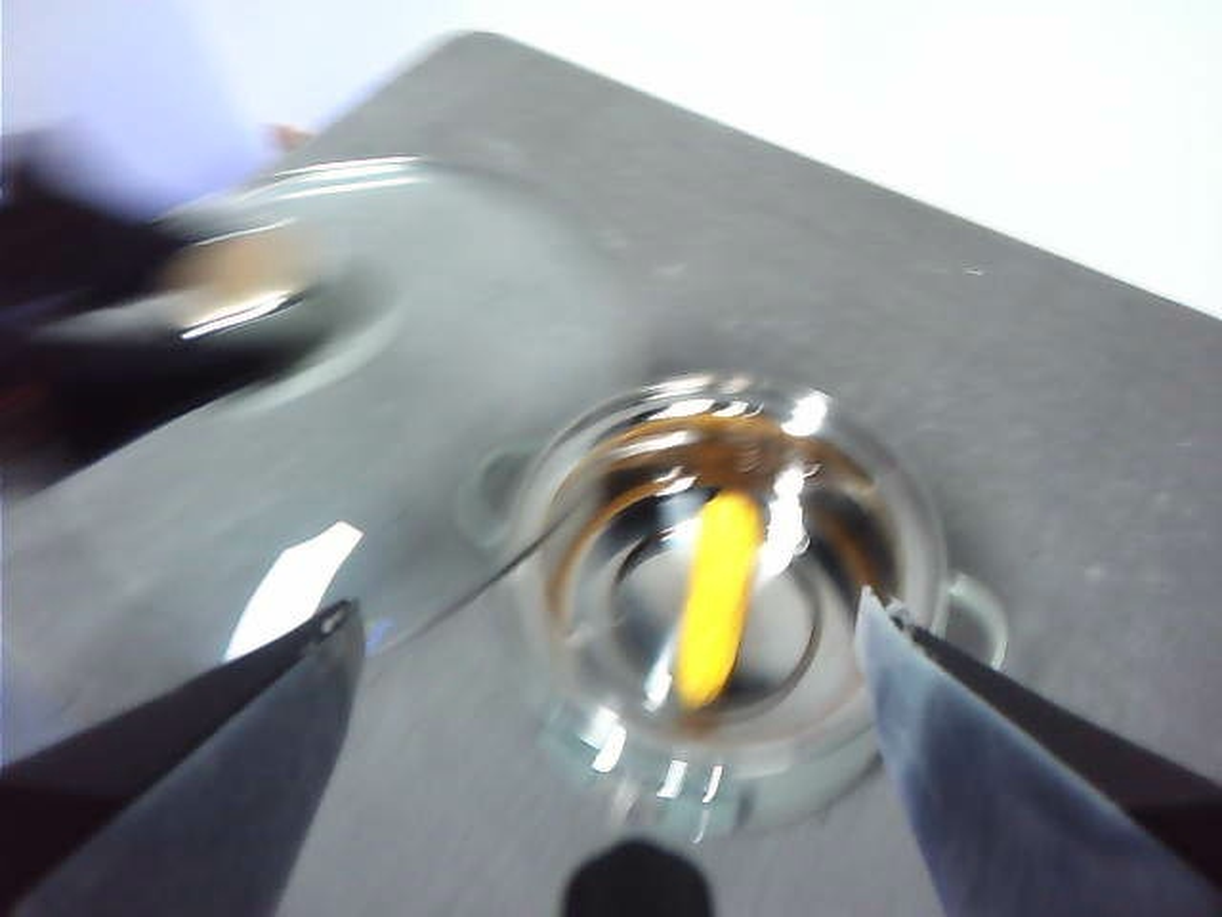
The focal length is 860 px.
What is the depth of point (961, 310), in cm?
71.7
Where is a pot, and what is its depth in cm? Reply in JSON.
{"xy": [898, 505], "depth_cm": 47.1}
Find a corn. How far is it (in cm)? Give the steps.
Location: (716, 598)
Opposite edges: (697, 709), (736, 491)
Span in the image = √((736 - 697)² + (709 - 491)²) = 221 px
Actual span ≈ 13.8 cm
Distance = focal length × actual span / span in the image = 860 × 13.8 / 221 = 53.7 cm
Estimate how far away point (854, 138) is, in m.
0.783
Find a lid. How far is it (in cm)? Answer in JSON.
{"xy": [442, 287], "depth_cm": 76.9}
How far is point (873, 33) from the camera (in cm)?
69.6
